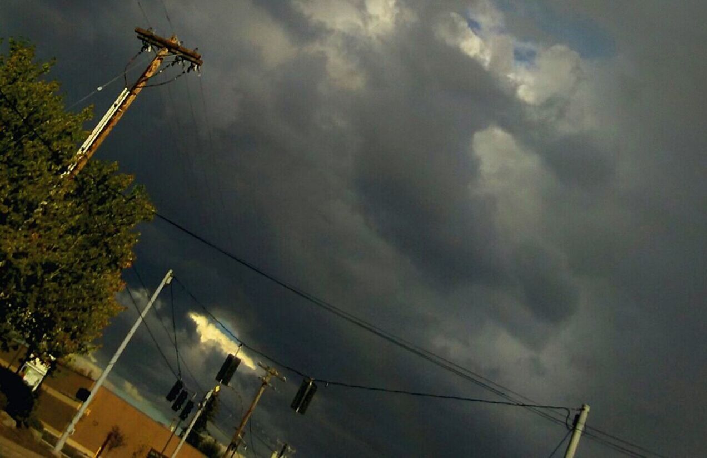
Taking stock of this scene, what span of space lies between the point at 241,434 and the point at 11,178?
29658 mm

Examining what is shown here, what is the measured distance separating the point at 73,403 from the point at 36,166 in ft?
183

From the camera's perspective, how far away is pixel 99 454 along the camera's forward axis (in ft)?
219

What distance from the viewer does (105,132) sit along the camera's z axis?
22078mm

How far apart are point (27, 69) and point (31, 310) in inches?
427

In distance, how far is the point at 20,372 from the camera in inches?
1946

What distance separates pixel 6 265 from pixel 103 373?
33.2 ft

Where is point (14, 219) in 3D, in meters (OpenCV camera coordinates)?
(-13.55, -0.38, 21.22)

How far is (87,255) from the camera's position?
90.3 feet

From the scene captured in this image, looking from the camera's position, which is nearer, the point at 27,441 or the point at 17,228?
the point at 17,228

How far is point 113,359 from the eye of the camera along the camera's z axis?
96.6 feet

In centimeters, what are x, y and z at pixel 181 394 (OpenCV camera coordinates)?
(-1063, 1020, 3281)

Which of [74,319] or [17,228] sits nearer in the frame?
[17,228]

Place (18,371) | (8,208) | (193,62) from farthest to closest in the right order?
(18,371)
(193,62)
(8,208)

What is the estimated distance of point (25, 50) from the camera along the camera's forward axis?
2309 cm

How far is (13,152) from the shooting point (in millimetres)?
21266

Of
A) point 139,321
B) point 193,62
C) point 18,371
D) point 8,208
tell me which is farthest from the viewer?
point 18,371

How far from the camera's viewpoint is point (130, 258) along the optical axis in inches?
1168

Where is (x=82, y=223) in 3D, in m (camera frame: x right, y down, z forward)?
(-13.96, -0.26, 27.38)

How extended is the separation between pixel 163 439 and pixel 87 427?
12.1 m

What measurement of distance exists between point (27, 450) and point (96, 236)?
10.5 m

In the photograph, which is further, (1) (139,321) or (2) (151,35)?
(1) (139,321)

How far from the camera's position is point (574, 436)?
59.5ft
